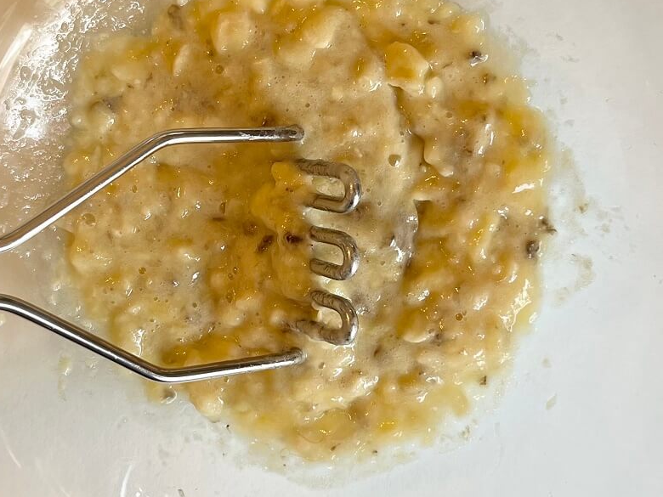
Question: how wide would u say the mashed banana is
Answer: around 155 mm

